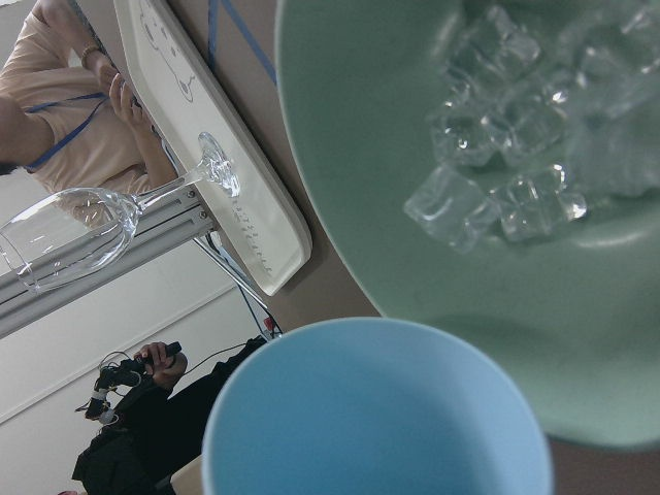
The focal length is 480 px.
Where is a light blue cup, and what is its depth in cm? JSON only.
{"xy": [382, 406], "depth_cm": 16.6}
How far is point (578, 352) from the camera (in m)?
0.164
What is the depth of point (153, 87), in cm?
62.2
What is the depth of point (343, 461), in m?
0.165
